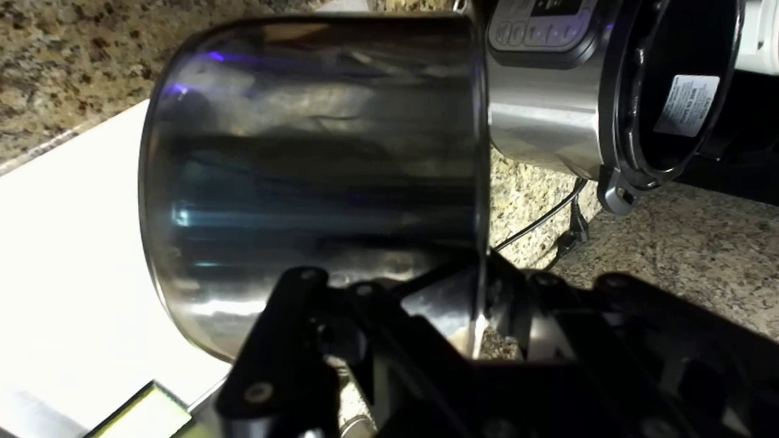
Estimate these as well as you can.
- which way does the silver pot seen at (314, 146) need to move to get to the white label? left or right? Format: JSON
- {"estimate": "right"}
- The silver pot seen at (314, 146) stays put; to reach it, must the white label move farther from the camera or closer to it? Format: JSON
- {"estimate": "closer"}
